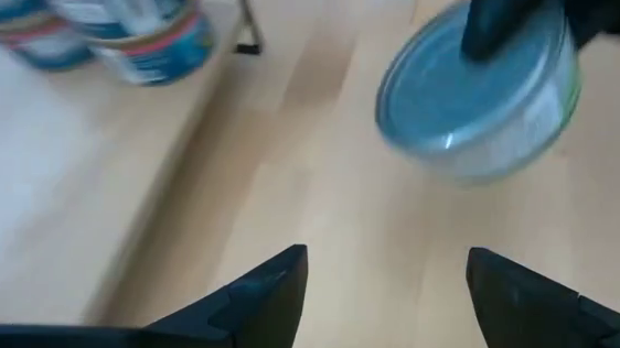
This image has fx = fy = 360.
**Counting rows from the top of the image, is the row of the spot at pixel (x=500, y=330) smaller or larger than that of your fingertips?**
larger

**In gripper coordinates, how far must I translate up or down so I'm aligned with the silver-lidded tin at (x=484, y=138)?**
up 3.1 centimeters

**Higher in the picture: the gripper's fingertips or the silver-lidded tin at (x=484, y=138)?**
the silver-lidded tin at (x=484, y=138)

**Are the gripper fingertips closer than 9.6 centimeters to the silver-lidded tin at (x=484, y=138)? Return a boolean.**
true

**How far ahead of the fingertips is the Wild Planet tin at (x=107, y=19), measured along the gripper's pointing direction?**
13.3 centimeters

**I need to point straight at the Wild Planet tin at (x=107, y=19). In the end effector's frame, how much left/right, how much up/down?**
left 15.3 centimeters, up 8.5 centimeters

